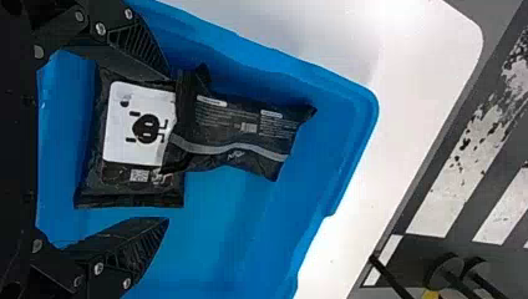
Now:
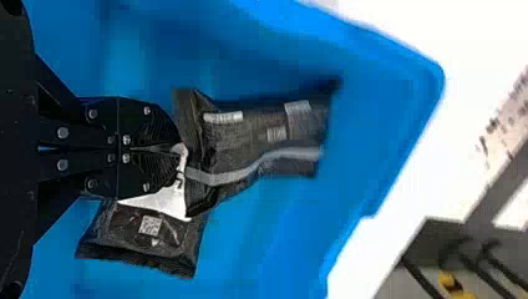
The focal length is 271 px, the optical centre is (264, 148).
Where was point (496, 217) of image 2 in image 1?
[474, 231]
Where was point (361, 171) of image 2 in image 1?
[321, 177]
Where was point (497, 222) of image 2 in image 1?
[476, 237]
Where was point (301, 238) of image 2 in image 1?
[275, 240]
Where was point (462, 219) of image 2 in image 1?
[441, 233]
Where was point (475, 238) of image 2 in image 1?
[457, 254]
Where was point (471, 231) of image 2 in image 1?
[452, 246]
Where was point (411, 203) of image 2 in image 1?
[375, 210]
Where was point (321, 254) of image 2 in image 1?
[291, 252]
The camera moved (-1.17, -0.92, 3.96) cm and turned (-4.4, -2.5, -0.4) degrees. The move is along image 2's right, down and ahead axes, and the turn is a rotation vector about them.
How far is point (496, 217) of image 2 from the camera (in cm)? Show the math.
In image 1: (474, 231)
Lens distortion: small
Without the rotation = (474, 231) rotated by (4.4, 2.5, 0.4) degrees = (488, 213)
Disparity in x = 488 - 496 = -8 px, too small to triangulate
Depth by eye ~ 189.3 cm
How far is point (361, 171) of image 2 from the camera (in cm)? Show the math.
In image 1: (321, 177)
Lens distortion: small
Without the rotation = (321, 177) rotated by (4.4, 2.5, 0.4) degrees = (333, 157)
Disparity in x = 333 - 361 = -28 px
Pixels from centre = 333 - 264 = 69 px
Depth = (focal length * move right - pixels from centre * move ahead) / disparity = (271 * (-1.17) - 69 * 3.96) / (-28) = (-317.07 - 273.24) / (-28) = -590.31 / (-28) = 21.1 cm
